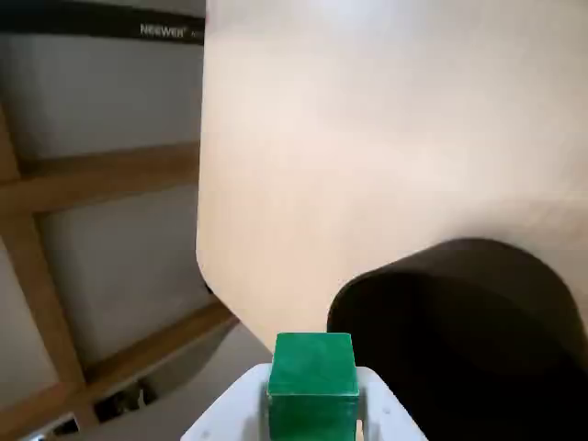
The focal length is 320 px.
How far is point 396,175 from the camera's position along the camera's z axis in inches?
8.80

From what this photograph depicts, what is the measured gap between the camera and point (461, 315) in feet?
0.754

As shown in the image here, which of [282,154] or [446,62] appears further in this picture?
[282,154]

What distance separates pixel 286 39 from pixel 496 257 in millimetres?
217

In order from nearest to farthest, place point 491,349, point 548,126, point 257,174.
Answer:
point 548,126 < point 491,349 < point 257,174

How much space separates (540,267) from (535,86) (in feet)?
0.309

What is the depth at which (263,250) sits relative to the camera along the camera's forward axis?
35.6cm

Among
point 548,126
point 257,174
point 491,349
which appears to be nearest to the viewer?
point 548,126

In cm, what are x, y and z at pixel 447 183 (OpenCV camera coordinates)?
(11.4, -3.7, 20.2)

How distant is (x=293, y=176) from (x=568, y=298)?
0.205m

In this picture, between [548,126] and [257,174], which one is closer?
[548,126]

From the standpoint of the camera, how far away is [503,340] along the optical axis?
8.52 inches

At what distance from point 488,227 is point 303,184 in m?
0.143

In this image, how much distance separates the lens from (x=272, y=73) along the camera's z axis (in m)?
0.274

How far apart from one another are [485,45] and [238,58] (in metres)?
0.205

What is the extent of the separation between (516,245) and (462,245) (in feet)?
0.103

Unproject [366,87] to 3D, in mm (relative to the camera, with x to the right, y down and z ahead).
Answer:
(67, -106, 221)

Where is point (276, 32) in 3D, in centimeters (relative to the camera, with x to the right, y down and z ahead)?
(0.6, -17.0, 26.0)

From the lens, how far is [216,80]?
0.330 meters

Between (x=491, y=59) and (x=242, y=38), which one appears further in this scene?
(x=242, y=38)

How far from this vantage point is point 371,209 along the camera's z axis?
0.806 ft

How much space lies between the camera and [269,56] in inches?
10.68

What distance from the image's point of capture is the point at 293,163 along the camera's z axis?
287 mm
